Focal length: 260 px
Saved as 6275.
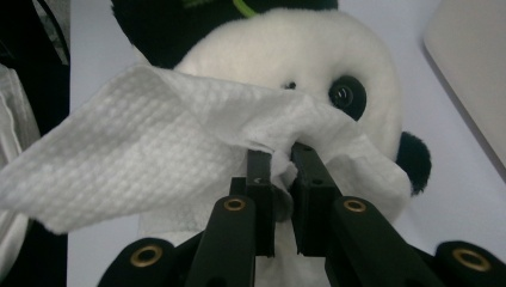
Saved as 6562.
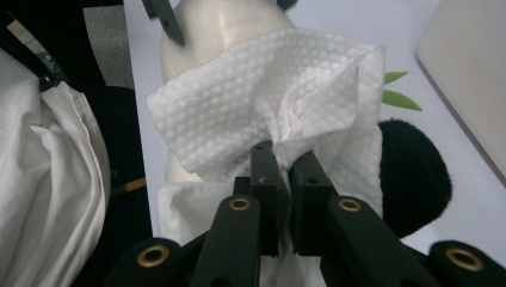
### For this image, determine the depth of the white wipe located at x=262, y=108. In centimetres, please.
The camera is 10.9 centimeters from the white wipe located at x=262, y=108.

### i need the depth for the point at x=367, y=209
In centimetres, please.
It's 6.8 centimeters away.

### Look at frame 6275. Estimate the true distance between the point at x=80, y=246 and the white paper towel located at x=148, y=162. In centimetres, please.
13.9 centimeters

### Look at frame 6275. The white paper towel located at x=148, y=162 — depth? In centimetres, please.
Around 8.2 centimeters.

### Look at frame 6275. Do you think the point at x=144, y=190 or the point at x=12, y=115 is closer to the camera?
The point at x=144, y=190 is nearer the lens.

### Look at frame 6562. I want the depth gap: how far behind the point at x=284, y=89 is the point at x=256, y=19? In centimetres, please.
By about 3.0 centimeters.

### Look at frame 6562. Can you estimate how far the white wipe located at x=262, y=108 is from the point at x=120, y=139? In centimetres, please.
Just about 33.4 centimeters.

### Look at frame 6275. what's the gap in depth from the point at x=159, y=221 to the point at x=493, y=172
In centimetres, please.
Estimated 9.7 centimeters.

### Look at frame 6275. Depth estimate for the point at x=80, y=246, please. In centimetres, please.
About 17.4 centimeters.

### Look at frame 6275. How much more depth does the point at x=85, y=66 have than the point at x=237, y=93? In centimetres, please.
The point at x=85, y=66 is farther by 16.9 centimeters.

